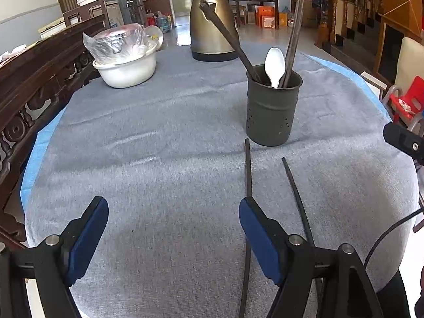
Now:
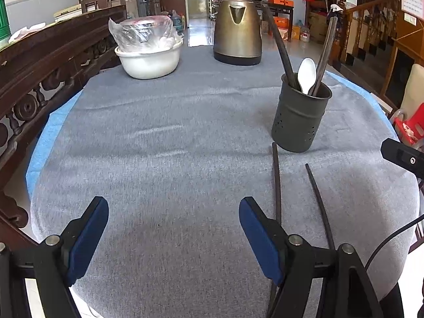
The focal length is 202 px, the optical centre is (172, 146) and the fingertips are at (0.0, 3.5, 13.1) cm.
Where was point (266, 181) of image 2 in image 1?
[239, 180]
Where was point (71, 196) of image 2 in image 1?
[58, 209]
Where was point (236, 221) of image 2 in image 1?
[206, 222]
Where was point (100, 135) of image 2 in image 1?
[82, 149]
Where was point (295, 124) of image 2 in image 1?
[267, 118]
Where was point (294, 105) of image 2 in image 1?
[263, 99]
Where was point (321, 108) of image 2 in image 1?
[292, 99]
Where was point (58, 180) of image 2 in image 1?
[47, 195]
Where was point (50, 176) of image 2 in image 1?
[39, 192]
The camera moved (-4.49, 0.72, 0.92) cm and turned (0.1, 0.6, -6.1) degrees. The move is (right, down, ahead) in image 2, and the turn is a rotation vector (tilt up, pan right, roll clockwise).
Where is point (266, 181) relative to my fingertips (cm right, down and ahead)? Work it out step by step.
Same point in image 1: (239, 180)
Lens distortion: too large to triangulate
Depth by eye ≈ 24.1 cm
Right of the camera ≈ 12.4 cm
Down from the camera ≈ 4.6 cm
Offset = (right, down, depth) − fingertips = (12.4, 4.6, 24.1) − (0.0, 3.5, 13.1) = (12.4, 1.1, 11.0) cm
Is that point where the fingertips would close? no
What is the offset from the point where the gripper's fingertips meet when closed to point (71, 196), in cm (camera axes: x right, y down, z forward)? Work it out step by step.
Same point in image 1: (58, 209)
Lens distortion: too large to triangulate
Depth by eye ≈ 24.8 cm
Right of the camera ≈ -13.8 cm
Down from the camera ≈ 7.0 cm
Offset = (right, down, depth) − fingertips = (-13.8, 7.0, 24.8) − (0.0, 3.5, 13.1) = (-13.8, 3.5, 11.7) cm
Is that point where the fingertips would close? no
